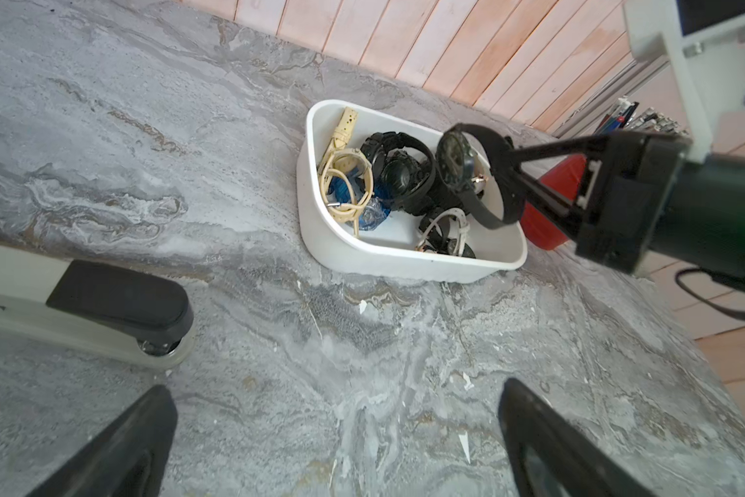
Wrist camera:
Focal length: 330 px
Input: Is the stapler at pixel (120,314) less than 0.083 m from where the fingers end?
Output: no
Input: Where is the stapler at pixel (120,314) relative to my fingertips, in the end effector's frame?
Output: left by 0.109 m; down by 0.032 m; forward by 0.064 m
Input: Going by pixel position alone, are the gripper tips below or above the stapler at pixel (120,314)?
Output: below
